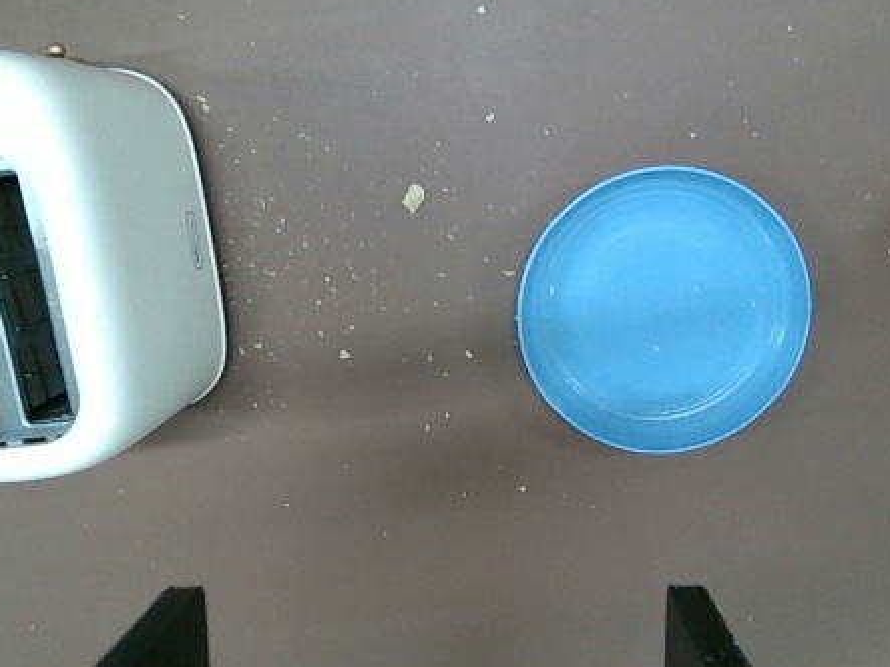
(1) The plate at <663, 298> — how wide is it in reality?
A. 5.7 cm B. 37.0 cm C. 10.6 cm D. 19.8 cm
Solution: D.
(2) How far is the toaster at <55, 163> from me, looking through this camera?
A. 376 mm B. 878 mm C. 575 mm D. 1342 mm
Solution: A.
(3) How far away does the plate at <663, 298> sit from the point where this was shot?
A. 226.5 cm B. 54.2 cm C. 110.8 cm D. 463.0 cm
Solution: B.
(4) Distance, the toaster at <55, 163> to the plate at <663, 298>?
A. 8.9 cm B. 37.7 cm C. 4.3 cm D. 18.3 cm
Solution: B.
